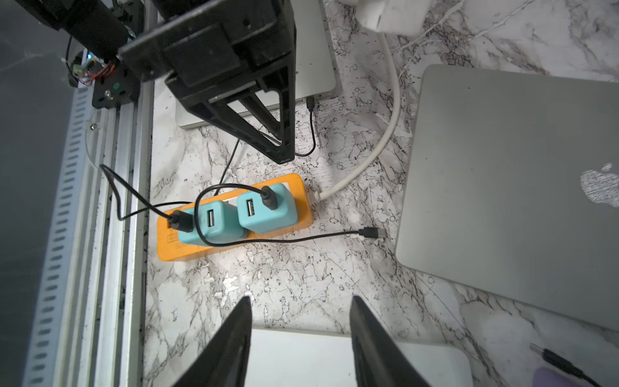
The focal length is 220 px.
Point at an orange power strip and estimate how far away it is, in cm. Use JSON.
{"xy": [172, 250], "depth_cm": 21.6}
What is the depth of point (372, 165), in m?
0.241
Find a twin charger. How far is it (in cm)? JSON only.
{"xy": [226, 221], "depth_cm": 16.9}
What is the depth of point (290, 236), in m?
0.233
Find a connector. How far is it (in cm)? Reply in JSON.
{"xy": [372, 233], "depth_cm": 21.5}
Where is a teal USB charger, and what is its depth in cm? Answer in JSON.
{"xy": [261, 219], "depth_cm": 16.3}
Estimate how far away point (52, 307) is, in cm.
25.0
